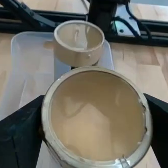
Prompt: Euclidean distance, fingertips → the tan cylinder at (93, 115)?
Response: ~2 cm

